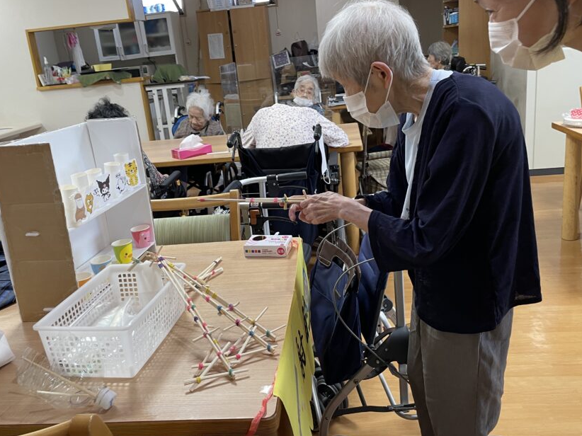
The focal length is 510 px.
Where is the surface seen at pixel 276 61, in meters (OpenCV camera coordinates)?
(-0.17, -1.79, 5.78)

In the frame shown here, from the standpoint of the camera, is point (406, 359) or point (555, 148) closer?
point (406, 359)

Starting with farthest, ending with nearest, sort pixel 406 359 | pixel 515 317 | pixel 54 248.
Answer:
pixel 515 317 > pixel 406 359 > pixel 54 248

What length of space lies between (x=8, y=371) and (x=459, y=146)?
110 centimetres

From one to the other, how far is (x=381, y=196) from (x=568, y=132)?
7.52 ft

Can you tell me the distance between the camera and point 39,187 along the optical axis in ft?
4.10

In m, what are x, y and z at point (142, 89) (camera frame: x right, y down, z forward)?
(-1.53, -1.33, 5.18)

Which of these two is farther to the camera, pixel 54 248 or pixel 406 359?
pixel 406 359

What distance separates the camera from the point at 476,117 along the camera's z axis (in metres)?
1.03

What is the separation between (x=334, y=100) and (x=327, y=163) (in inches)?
102

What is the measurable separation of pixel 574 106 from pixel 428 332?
4161 mm

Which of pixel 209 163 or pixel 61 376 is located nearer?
pixel 61 376

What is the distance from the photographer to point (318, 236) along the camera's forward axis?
11.4 feet

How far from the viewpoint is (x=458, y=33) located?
6.15 meters

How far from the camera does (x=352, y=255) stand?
1.53 metres

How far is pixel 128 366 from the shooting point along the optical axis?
108cm

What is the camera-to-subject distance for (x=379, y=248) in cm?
118

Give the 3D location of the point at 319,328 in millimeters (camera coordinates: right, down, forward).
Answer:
(87, 339, 1588)

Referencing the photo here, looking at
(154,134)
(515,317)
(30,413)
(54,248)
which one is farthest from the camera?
(154,134)

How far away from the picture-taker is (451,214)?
105cm

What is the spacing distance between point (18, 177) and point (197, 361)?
0.64 metres

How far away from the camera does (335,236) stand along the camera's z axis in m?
1.87

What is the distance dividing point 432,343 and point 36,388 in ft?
2.99
